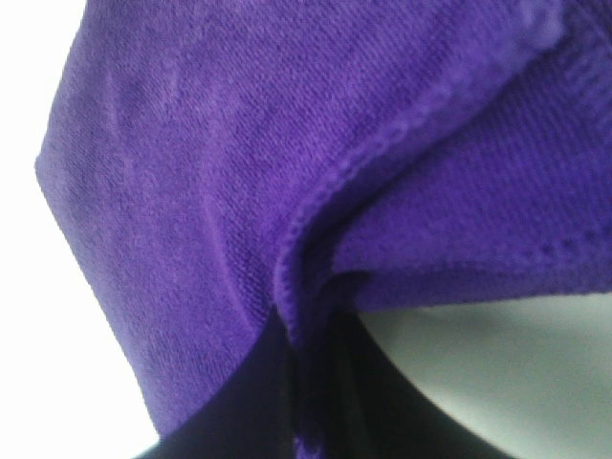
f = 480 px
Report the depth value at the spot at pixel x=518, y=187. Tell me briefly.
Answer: Maybe 9.1 cm.
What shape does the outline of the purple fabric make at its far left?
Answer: A blunt, pointed corner
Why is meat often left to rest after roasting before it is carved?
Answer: Resting helps the meat keep more of its juices when it is cut.
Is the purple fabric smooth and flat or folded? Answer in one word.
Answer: Folded
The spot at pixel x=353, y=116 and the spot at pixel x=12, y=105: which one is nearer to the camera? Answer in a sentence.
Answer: It's the spot at pixel x=353, y=116.
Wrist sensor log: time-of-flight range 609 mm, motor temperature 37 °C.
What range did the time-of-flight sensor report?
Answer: The time-of-flight sensor reported a range of 609 mm.
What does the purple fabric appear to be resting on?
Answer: A pale, whitish surface
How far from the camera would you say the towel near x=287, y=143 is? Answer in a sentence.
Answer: Its depth is about 11.1 cm.
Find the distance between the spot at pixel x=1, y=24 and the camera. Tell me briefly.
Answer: About 17.1 cm from the camera.
